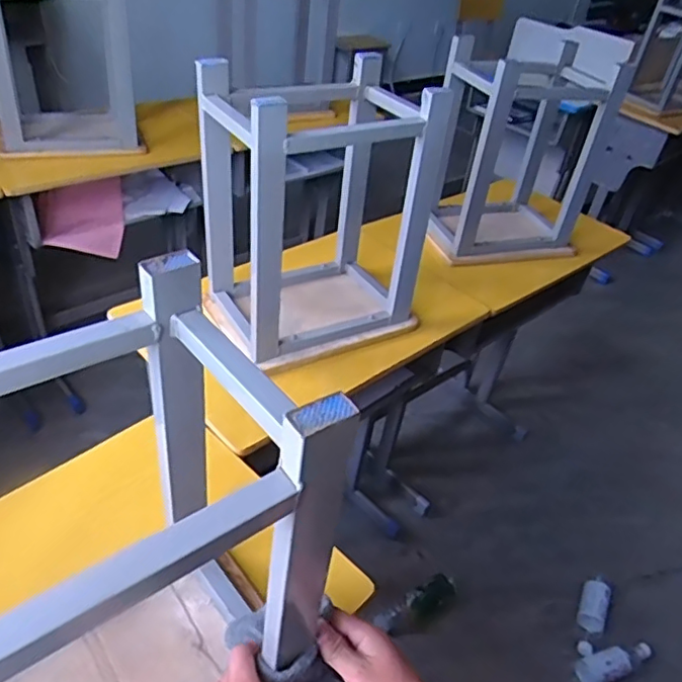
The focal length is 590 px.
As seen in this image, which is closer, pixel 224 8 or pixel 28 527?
pixel 28 527

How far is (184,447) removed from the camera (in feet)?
1.760

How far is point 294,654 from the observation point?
495 mm

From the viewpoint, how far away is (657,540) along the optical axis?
1748 mm

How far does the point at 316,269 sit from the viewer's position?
1.132 meters

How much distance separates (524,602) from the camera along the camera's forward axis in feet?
4.882

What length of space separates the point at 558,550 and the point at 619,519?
1.015 feet

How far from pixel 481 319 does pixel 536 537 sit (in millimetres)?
812

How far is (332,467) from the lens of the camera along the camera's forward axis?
161.6 cm

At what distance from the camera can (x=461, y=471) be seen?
1.880 metres

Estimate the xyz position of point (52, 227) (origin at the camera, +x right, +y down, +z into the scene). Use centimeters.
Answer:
(-73.9, -29.1, 151.6)

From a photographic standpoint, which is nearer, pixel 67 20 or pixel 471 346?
pixel 471 346

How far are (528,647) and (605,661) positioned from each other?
0.551 ft

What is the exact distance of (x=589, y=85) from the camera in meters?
1.268

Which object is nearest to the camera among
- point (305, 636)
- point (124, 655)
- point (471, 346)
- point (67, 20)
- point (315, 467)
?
point (305, 636)

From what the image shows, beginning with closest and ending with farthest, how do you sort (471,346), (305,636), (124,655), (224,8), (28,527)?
(305,636)
(124,655)
(28,527)
(471,346)
(224,8)

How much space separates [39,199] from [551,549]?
163.4 centimetres

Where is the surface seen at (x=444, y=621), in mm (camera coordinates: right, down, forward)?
(242, 655, 1383)

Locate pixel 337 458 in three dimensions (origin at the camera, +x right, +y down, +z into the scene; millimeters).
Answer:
(-10, 323, 1621)

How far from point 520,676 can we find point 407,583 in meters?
0.326

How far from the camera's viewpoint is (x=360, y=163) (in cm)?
105.2

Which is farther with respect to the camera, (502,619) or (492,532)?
(492,532)

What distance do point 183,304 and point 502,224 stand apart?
105.4 centimetres
